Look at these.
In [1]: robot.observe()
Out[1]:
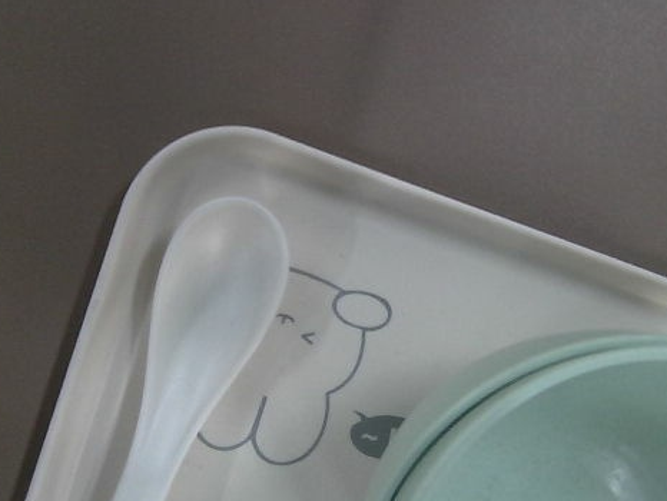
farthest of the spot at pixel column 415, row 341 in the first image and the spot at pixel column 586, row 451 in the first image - The spot at pixel column 415, row 341 in the first image.
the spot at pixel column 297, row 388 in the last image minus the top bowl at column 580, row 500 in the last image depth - 1.2 inches.
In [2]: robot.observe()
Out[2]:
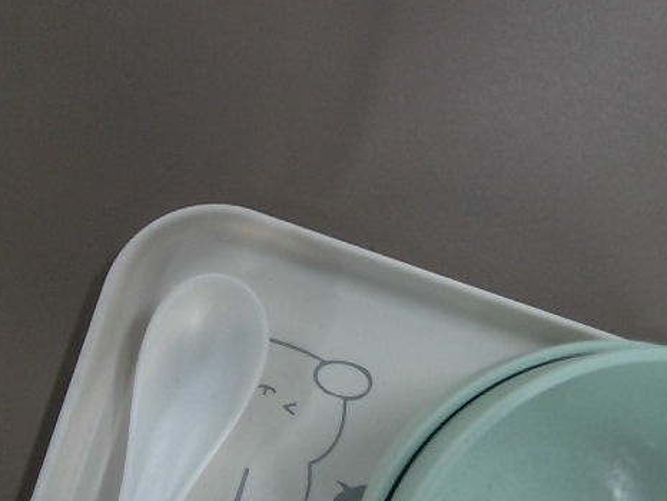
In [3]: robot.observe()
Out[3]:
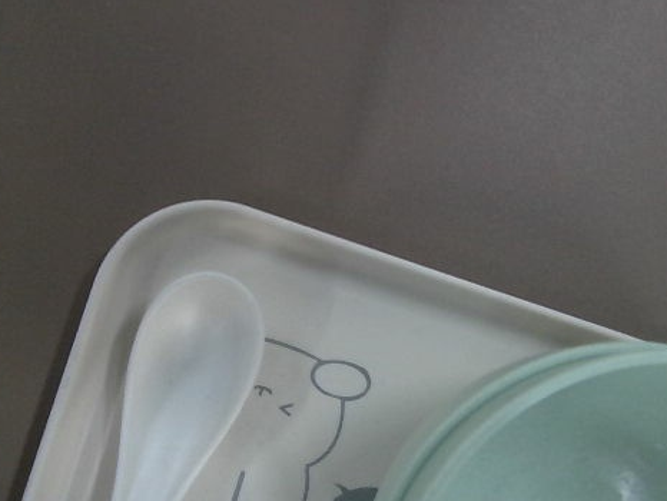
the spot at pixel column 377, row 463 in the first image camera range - 8.5 inches.
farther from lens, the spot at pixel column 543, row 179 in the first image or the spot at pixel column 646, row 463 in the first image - The spot at pixel column 543, row 179 in the first image.
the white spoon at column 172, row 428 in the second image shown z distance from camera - 7.7 inches.
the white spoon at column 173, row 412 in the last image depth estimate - 7.5 inches.
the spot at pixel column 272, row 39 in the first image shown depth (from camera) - 8.3 inches.
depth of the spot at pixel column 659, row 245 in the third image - 9.1 inches.
